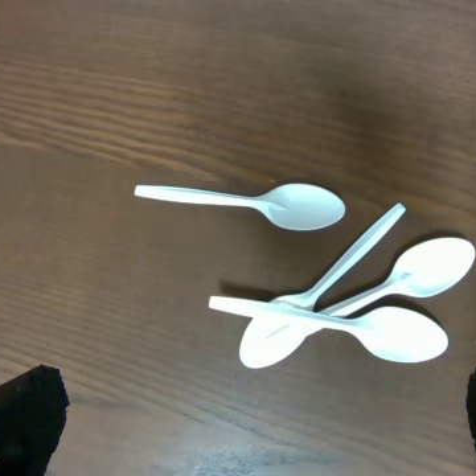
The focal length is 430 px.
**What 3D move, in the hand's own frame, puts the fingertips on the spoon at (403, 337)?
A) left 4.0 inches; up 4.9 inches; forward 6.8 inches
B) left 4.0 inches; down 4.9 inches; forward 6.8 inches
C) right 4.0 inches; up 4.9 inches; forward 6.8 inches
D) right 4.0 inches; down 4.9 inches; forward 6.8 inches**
D)

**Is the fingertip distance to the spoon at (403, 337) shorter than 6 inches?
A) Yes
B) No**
B)

